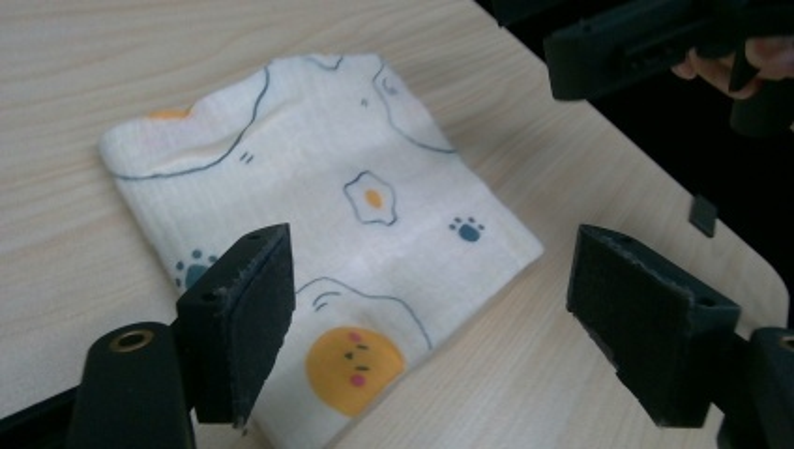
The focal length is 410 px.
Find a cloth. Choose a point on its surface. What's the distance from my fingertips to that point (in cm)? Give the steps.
Where the fingertips would meet: pixel (431, 251), depth ~ 11.4 cm
Cloth: pixel (309, 148), depth ~ 18.2 cm
Ahead = object depth - fingertip depth = 18.2 - 11.4 = 6.8 cm
Right of the fingertips ~ -4.9 cm
Down from the fingertips ~ -4.2 cm
Straight-line distance = sqrt(ahead**2 + right**2 + down**2) = sqrt(6.8**2 + (-4.9)**2 + (-4.2)**2) = 9.4 cm
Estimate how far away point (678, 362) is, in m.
0.067
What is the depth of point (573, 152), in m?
0.303
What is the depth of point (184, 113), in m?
0.163
